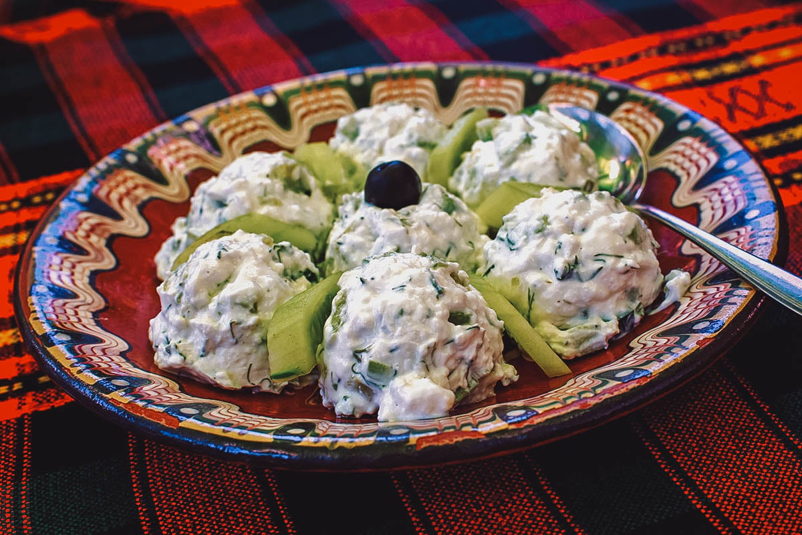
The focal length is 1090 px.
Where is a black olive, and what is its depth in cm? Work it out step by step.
Location: (392, 185)
Endpoints: (365, 187), (420, 184)
Size in pixels = √((420 - 365)² + (187 - 184)²) = 55 px
Physical size ≈ 1.8 cm
Distance from the camera = focal length · physical size / size in pixels = 1090 · 1.8 / 55 = 35.7 cm
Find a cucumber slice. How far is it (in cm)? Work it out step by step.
Location: (255, 228)
Endpoints: (176, 257), (311, 231)
Size in pixels = √((311 - 176)² + (257 - 231)²) = 137 px
Physical size ≈ 4.6 cm
Distance from the camera = focal length · physical size / size in pixels = 1090 · 4.6 / 137 = 36.6 cm
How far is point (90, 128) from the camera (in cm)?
51.2
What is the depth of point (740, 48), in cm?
50.4
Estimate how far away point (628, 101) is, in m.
0.420
